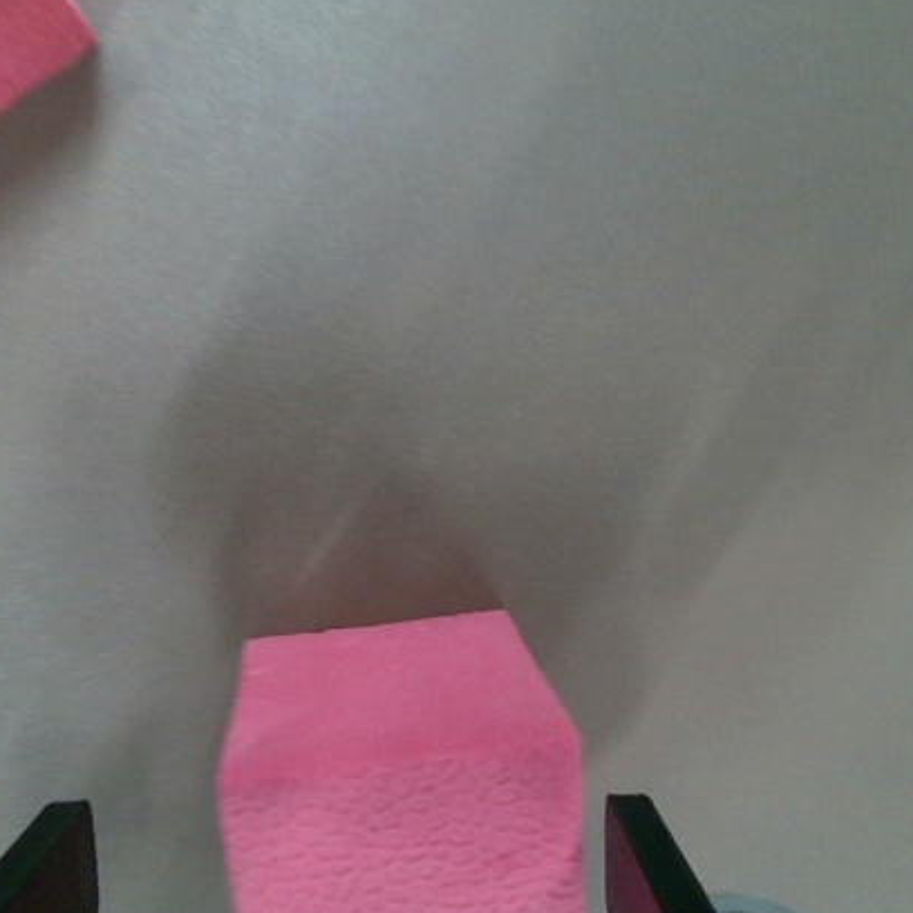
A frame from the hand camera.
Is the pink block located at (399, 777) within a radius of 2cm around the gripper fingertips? no
